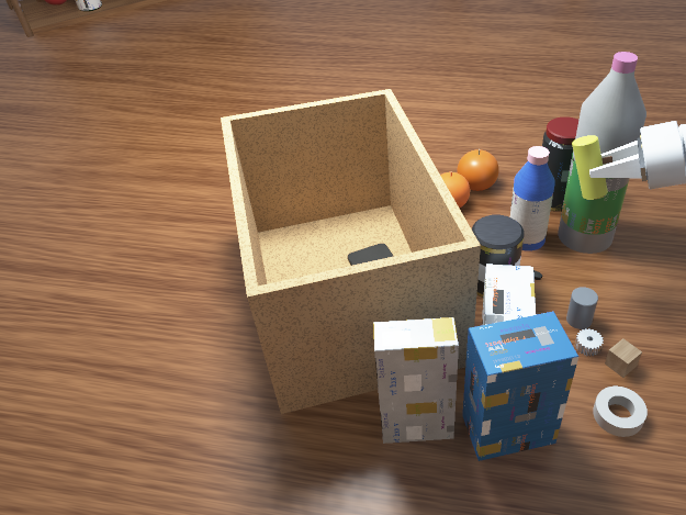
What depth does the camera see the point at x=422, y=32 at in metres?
1.623
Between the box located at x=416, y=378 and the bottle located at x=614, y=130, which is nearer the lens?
box
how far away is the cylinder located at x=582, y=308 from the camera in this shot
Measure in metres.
0.833
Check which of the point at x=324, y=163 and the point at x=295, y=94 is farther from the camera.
point at x=295, y=94
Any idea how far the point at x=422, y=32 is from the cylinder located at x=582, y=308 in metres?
1.035
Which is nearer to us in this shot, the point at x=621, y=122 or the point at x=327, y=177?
point at x=621, y=122
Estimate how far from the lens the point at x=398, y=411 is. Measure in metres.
0.718
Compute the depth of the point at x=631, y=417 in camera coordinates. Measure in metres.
0.733
